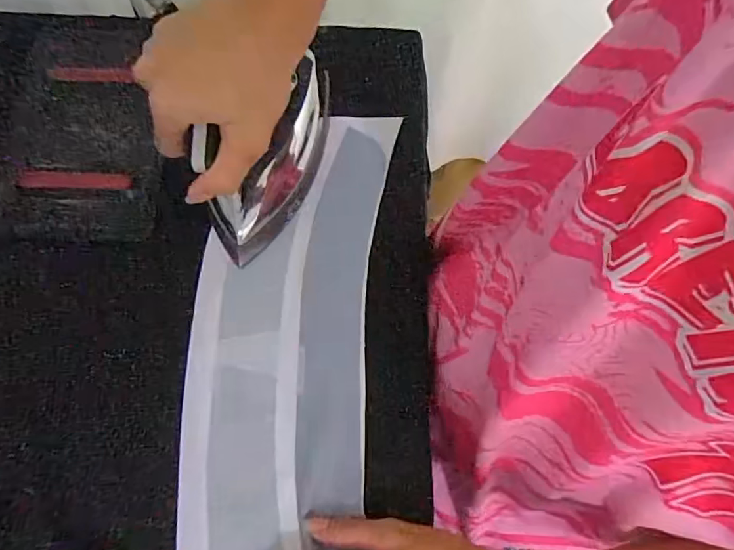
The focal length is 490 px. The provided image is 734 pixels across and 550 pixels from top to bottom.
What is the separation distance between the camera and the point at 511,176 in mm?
291

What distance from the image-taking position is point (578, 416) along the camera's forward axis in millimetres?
269

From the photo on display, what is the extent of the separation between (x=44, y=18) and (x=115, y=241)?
0.268 meters

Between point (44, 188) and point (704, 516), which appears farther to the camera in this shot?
point (44, 188)

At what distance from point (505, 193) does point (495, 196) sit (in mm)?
12

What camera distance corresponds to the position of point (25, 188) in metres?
0.436

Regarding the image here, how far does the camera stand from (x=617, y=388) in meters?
0.232

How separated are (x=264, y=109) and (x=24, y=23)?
14.49 inches

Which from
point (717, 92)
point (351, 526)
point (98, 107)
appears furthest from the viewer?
point (98, 107)

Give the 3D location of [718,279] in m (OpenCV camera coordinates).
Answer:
(0.120, 0.002, 0.166)

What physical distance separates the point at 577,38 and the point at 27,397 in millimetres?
679

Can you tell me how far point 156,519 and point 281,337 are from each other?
0.174m

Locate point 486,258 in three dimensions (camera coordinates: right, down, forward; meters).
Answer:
(0.086, -0.012, 0.350)

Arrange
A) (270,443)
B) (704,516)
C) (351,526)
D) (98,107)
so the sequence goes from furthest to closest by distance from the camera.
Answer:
(98,107)
(270,443)
(351,526)
(704,516)

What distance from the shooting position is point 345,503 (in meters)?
0.344

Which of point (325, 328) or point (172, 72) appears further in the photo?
point (325, 328)

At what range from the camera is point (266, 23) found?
0.991ft

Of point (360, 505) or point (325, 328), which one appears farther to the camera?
point (325, 328)

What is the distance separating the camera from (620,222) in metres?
0.189

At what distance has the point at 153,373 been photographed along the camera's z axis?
43.4 centimetres

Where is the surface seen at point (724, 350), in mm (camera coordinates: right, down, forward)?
(128, 27, 174)

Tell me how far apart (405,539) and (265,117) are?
28.2 centimetres

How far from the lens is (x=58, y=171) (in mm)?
443
